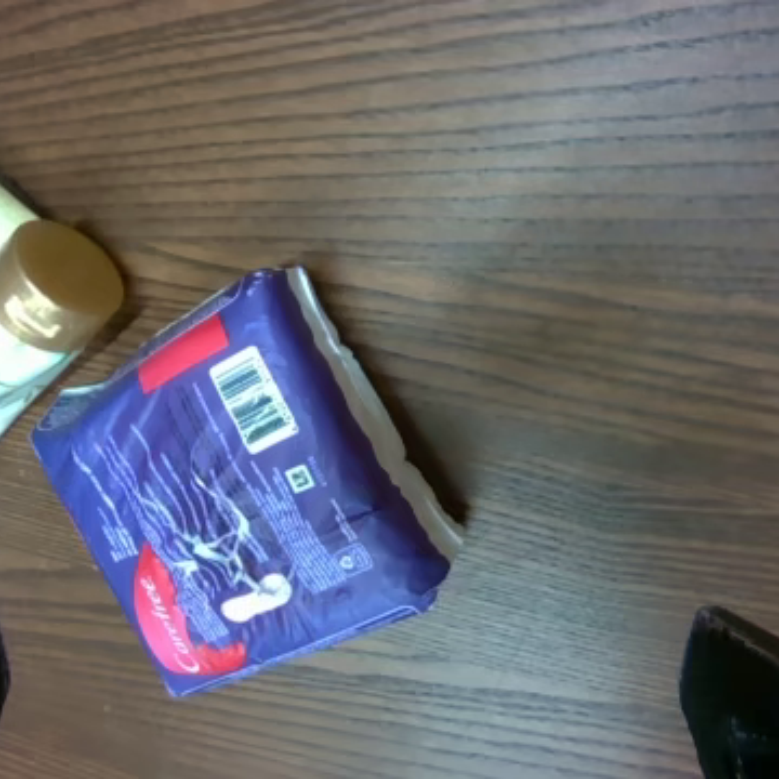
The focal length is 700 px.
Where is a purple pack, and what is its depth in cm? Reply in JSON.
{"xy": [271, 537], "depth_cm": 24.2}
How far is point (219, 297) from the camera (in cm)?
24.2
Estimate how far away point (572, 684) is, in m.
0.28
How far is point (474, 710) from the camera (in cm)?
29.9
